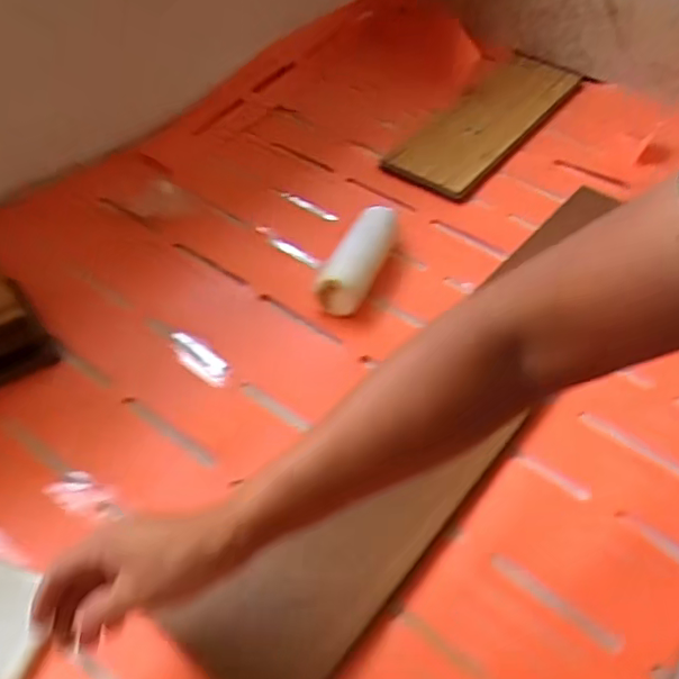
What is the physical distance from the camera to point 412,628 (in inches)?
22.00

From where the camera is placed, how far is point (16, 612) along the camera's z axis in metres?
0.531

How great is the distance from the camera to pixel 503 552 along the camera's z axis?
606 millimetres

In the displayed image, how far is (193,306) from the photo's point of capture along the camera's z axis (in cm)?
79.8

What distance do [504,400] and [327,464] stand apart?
0.126m

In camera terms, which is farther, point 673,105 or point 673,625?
point 673,105

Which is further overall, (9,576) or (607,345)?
(9,576)

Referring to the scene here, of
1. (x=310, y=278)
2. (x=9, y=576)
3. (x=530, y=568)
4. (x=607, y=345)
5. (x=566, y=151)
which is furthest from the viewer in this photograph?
(x=566, y=151)

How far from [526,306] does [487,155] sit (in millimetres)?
712

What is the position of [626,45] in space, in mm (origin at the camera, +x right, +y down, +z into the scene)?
(492, -504, 1082)

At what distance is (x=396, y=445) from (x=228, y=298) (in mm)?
450

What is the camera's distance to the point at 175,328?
2.534 ft

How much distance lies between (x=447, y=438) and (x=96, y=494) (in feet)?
1.350

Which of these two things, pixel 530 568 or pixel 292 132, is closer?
pixel 530 568

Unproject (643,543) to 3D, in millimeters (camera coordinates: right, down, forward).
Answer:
(300, 202, 624)

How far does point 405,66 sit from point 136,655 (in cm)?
100.4

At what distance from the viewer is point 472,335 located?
39.4 centimetres

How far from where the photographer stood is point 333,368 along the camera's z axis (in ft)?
2.505

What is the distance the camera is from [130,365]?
0.726 metres

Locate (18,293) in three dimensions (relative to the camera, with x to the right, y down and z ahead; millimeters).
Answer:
(-379, -54, 745)

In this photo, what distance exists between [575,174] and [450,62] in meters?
0.329

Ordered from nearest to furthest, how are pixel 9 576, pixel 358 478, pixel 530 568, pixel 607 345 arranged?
pixel 607 345 < pixel 358 478 < pixel 9 576 < pixel 530 568

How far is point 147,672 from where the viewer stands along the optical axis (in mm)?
519
